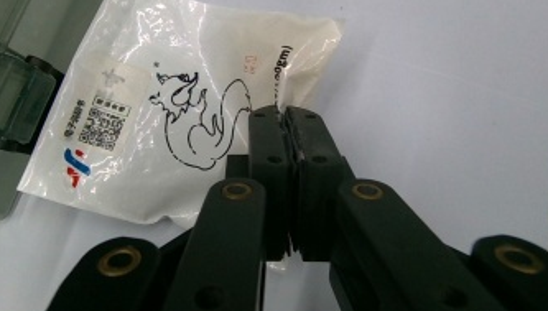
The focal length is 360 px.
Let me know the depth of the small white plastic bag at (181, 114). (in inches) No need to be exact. Approximately 4 in.
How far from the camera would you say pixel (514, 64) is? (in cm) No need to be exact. I'd estimate 11 cm.
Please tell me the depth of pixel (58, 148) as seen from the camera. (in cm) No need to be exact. Roughly 11 cm.
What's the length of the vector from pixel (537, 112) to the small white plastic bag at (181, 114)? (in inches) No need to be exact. 4 in or so.
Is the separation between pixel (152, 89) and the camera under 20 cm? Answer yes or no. yes
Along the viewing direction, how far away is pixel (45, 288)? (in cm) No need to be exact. About 11 cm from the camera.
